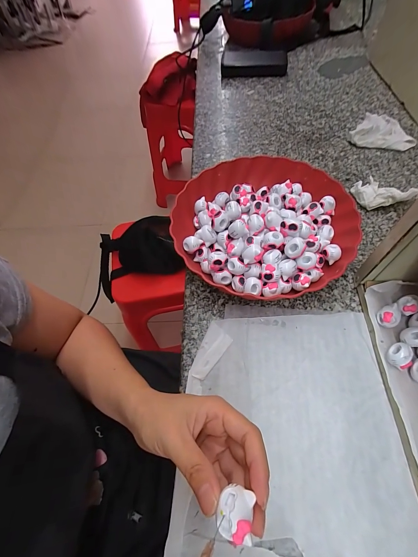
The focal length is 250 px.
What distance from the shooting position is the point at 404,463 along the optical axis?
0.209 metres

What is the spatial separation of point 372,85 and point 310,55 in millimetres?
229

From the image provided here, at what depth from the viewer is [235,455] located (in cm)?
16.5

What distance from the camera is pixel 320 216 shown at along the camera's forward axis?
36.2 centimetres

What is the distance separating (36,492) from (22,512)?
0.013 meters

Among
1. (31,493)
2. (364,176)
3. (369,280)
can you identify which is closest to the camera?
(31,493)

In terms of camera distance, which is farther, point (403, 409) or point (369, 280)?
point (369, 280)

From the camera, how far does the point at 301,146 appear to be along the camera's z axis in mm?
511

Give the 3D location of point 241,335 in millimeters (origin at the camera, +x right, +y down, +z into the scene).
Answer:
(42, 72, 293)

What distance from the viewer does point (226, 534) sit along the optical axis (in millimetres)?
122

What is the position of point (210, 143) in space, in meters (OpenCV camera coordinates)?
(0.005, -0.262, 0.528)

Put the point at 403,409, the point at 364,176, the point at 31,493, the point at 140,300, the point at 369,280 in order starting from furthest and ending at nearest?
1. the point at 140,300
2. the point at 364,176
3. the point at 369,280
4. the point at 403,409
5. the point at 31,493

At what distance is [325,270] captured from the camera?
32.7cm

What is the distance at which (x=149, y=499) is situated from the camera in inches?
10.65

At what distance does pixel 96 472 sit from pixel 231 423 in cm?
19.1

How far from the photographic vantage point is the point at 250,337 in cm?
29.1

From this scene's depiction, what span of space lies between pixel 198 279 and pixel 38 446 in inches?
9.48

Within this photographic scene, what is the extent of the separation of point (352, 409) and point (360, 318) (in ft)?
0.362

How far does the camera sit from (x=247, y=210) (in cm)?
36.3

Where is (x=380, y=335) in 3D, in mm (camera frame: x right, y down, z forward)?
(198, 67, 268)

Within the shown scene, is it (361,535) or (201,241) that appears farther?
(201,241)

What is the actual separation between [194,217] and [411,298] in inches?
11.74

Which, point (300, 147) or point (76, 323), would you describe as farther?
point (300, 147)
